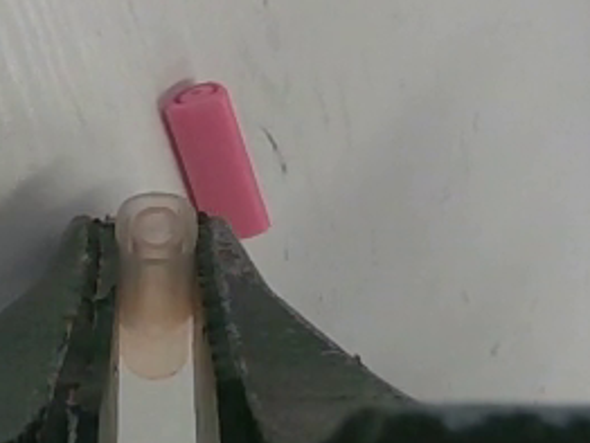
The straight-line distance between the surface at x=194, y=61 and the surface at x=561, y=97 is 0.201 meters.
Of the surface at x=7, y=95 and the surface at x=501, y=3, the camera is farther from the surface at x=501, y=3.
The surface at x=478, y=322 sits 0.283 meters from the camera.
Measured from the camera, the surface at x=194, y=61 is 0.164 meters away.
